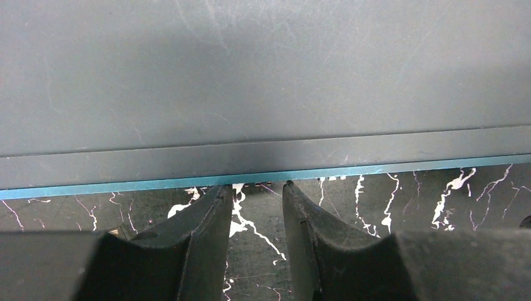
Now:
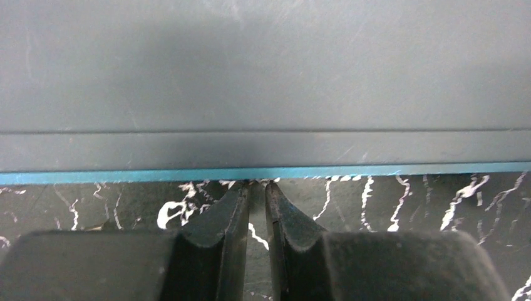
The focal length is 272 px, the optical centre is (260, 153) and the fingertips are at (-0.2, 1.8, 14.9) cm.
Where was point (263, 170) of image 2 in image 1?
[255, 175]
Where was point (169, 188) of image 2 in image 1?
[175, 193]
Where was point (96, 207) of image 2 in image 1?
[112, 212]
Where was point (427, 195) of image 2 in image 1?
[417, 188]
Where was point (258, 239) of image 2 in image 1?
[259, 235]
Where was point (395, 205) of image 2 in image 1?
[387, 199]
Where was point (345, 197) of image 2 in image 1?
[339, 194]
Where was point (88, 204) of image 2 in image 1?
[105, 210]
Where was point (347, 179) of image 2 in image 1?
[334, 179]
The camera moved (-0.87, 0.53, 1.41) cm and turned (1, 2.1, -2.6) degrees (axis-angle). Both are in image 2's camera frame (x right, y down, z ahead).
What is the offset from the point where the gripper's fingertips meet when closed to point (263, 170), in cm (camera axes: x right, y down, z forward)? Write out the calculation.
Same point in image 1: (255, 175)
Lens distortion: small
With the camera's turn undone = (255, 175) rotated by (-1, -2.1, 2.6) degrees = (244, 179)
Shift in x = 244 - 263 = -19 px
Pixels from centre = 244 - 260 = -16 px
Depth = (focal length · move right - pixels from centre · move ahead) / shift = (272 · (-0.87) - (-16) · 1.41) / (-19) = (-236.64 - (-22.56)) / (-19) = -214.08 / (-19) = 11.3 cm
Right of the camera = (x - centre x) · depth / focal length = (263 - 260) · 11.3 / 272 = 0.1 cm
Down from the camera = (y - centre y) · depth / focal length = (170 - 153) · 11.3 / 272 = 0.7 cm
From the fingertips = (right, down, depth) - fingertips = (0.1, 0.7, 11.3) - (-0.2, 1.8, 14.9) = (0.3, -1.1, -3.6) cm
Between the fingers? no
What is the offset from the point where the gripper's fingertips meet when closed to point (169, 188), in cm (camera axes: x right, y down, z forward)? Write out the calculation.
Same point in image 1: (175, 193)
Lens distortion: small
With the camera's turn undone = (175, 193) rotated by (-1, -2.1, 2.6) degrees = (162, 194)
Shift in x = 162 - 169 = -7 px, too small to triangulate
Depth ≈ 15.9 cm
Right of the camera = (x - centre x) · depth / focal length = (169 - 260) · 15.9 / 272 = -5.3 cm
Down from the camera = (y - centre y) · depth / focal length = (188 - 153) · 15.9 / 272 = 2.0 cm
From the fingertips = (right, down, depth) - fingertips = (-5.3, 2.0, 15.9) - (-0.2, 1.8, 14.9) = (-5.1, 0.2, 1.0) cm
Between the fingers? no
